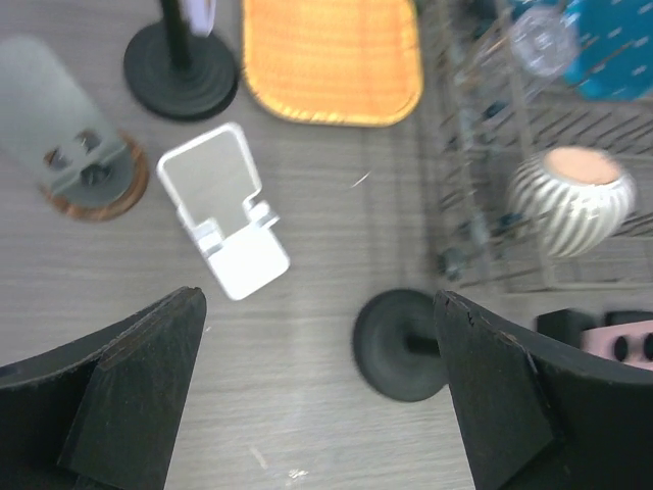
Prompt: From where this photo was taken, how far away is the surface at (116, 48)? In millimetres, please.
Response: Estimated at 402 millimetres.

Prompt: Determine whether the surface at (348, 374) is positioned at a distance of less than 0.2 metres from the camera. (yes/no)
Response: No.

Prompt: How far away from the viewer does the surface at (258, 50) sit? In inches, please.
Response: It's about 16.4 inches away.

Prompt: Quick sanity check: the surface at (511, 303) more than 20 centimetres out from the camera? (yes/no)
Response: Yes.

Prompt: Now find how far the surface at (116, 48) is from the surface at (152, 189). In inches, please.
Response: That's roughly 6.1 inches.

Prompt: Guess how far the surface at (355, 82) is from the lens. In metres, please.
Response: About 0.447 metres from the camera.

